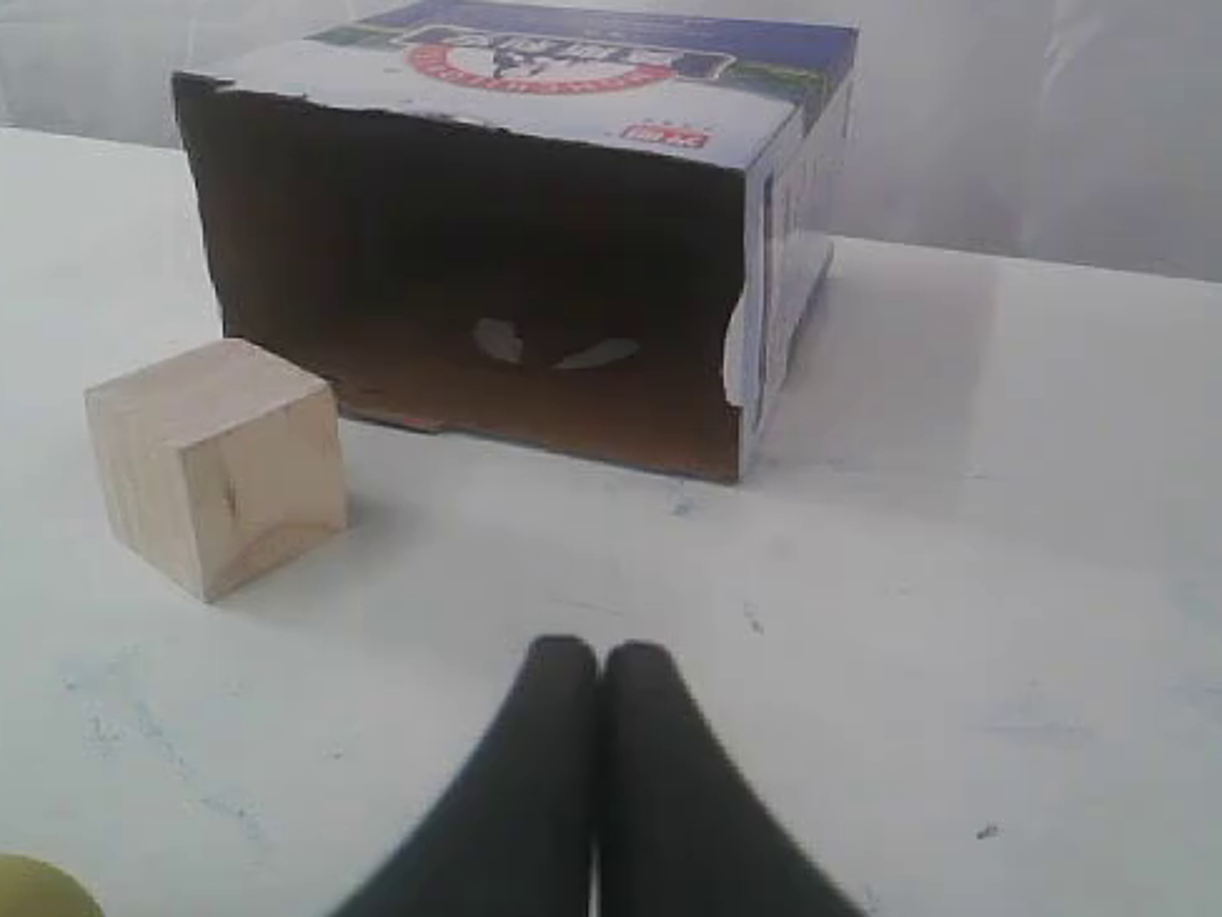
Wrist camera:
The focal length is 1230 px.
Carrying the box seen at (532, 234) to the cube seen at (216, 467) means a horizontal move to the left in the frame.
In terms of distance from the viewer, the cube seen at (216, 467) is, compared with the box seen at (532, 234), closer.
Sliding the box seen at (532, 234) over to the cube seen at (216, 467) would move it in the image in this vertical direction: down.
